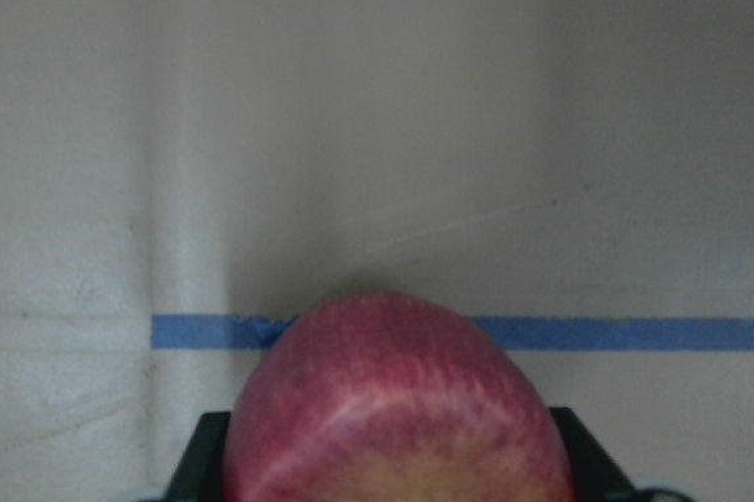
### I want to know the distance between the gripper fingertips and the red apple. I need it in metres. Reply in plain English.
Right now, the red apple is 0.04m from the gripper tips.

